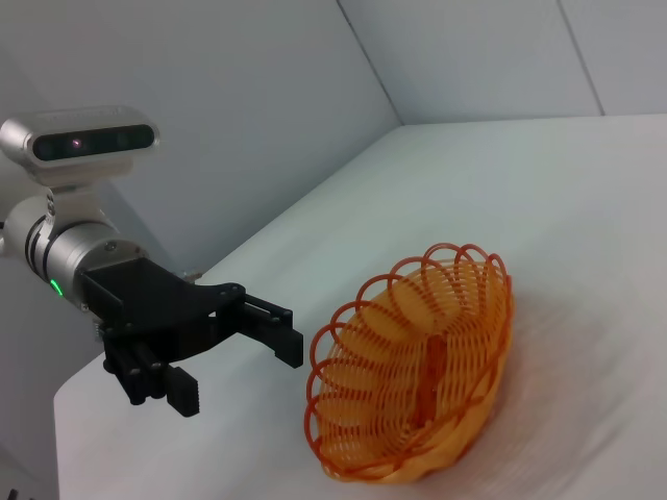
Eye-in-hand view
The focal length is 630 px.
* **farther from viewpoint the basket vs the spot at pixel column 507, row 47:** spot at pixel column 507, row 47
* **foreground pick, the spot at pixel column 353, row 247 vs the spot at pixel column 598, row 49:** spot at pixel column 598, row 49
